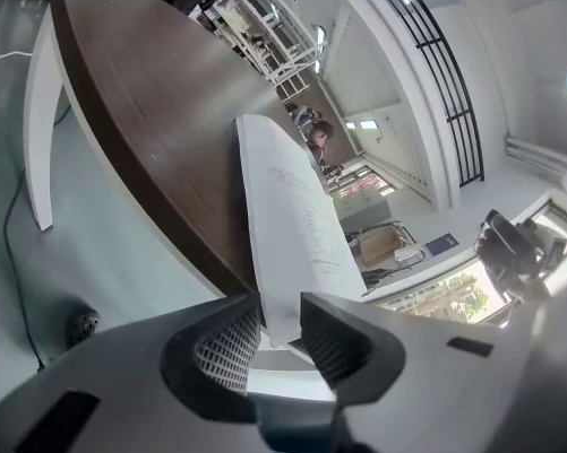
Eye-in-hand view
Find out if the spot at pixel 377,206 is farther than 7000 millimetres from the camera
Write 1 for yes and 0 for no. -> 0
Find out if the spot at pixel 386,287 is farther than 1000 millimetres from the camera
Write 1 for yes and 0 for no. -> 1
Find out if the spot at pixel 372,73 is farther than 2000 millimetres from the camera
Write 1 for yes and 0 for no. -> 1
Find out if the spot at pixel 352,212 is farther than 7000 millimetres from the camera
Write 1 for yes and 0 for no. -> 0
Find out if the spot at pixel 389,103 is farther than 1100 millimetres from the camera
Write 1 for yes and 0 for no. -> 1
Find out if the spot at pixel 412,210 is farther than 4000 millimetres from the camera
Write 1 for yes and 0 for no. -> 0
